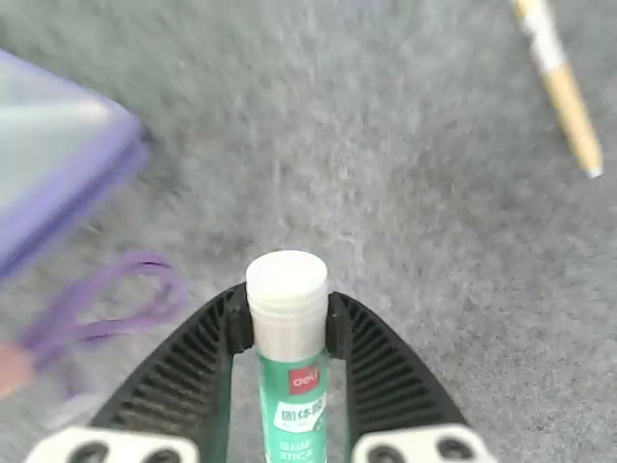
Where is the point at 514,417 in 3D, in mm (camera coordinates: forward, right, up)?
(289, 129, -123)

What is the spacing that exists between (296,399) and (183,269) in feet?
0.499

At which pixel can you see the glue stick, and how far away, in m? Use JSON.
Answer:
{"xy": [286, 288], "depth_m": 0.115}

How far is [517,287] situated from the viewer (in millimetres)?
281

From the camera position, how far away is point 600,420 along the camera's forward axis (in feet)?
0.971

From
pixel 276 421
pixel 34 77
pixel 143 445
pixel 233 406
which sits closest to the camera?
pixel 143 445

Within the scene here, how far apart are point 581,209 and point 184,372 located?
0.275 meters

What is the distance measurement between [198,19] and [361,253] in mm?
163

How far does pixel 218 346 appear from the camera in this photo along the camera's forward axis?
4.15 inches

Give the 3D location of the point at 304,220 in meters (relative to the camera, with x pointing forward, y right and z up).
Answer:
(0.262, -0.009, 0.007)

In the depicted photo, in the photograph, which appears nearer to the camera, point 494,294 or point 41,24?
point 41,24

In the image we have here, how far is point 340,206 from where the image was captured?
0.264 meters

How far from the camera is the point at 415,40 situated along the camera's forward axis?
0.844ft

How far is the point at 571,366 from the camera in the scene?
11.43 inches

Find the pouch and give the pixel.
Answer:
[48,126]

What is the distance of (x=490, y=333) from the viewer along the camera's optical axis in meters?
0.282

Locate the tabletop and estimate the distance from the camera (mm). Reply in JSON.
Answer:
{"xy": [414, 223], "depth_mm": 270}

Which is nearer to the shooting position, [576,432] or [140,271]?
[140,271]

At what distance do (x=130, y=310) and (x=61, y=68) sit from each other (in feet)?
0.461

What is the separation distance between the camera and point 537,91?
268 mm
